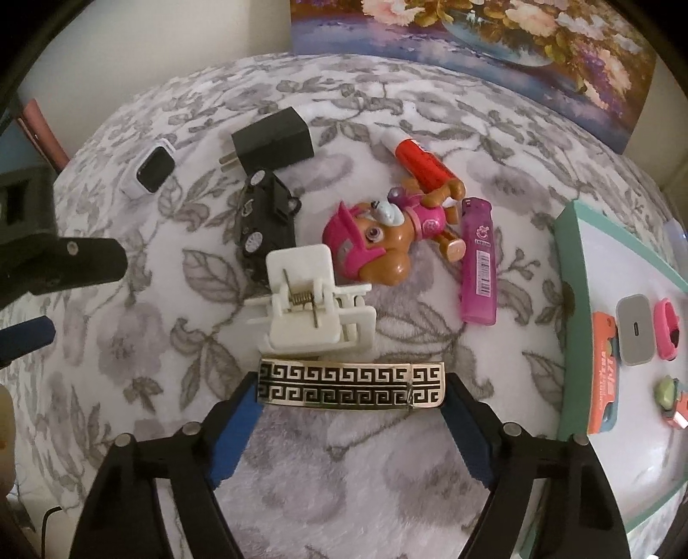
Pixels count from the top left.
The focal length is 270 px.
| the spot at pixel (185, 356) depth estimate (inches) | 5 |
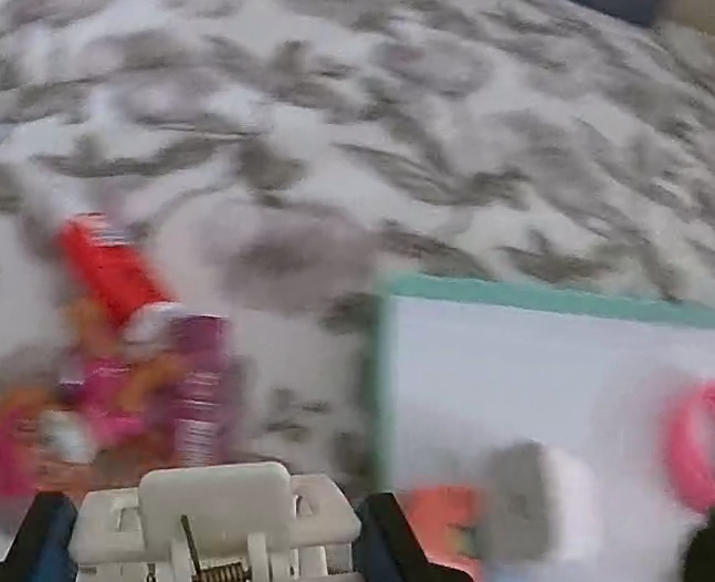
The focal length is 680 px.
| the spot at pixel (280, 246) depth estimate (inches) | 11 |
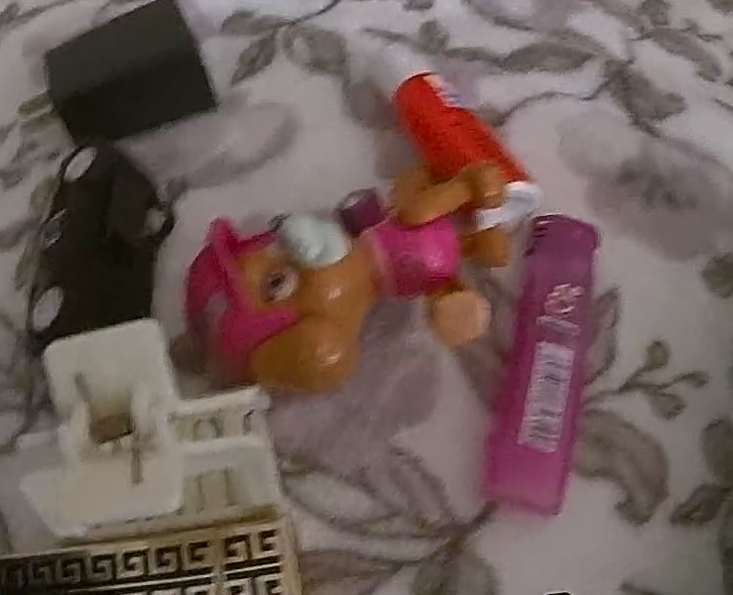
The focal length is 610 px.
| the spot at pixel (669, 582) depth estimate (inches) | 5 |
